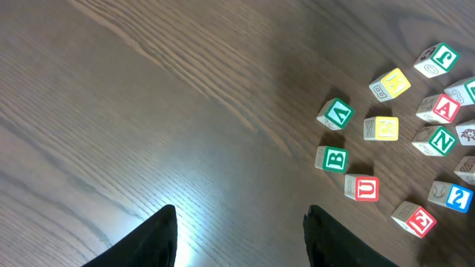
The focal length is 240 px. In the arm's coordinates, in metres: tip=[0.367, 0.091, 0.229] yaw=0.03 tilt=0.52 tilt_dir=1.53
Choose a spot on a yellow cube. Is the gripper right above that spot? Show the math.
Yellow cube: at (381, 126)
Spot straight below the gripper: (231, 170)
Offset right in the picture ≈ 0.192 m
Offset up in the picture ≈ 0.058 m
Picture right, in the arm's axes = (cos(yaw), sin(yaw)) = (cos(0.03), sin(0.03)) = (1.000, 0.030)
Picture up, in the arm's axes = (-sin(yaw), cos(yaw)) = (-0.030, 1.000)
Move = offset right · picture right + offset up · picture up = 0.192 · (1.000, 0.030) + 0.058 · (-0.030, 1.000) = (0.190, 0.064) m
New position = tip + move = (0.367, 0.091) + (0.190, 0.064) = (0.557, 0.155) m
Length of the move = √(0.190² + 0.064²) = 0.200 m
Lined up (within 0.02 m)? 0.200 ≥ 0.02, so no
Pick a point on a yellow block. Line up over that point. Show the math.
Yellow block: at (396, 84)
Spot straight below the gripper: (231, 170)
Offset right in the picture ≈ 0.213 m
Offset up in the picture ≈ 0.114 m
Picture right, in the arm's axes = (cos(yaw), sin(yaw)) = (cos(0.03), sin(0.03)) = (1.000, 0.030)
Picture up, in the arm's axes = (-sin(yaw), cos(yaw)) = (-0.030, 1.000)
Move = offset right · picture right + offset up · picture up = 0.213 · (1.000, 0.030) + 0.114 · (-0.030, 1.000) = (0.210, 0.120) m
New position = tip + move = (0.367, 0.091) + (0.210, 0.120) = (0.577, 0.211) m
Length of the move = √(0.210² + 0.120²) = 0.242 m
Lined up to begin with (within 0.02 m)? 0.242 ≥ 0.02, so no
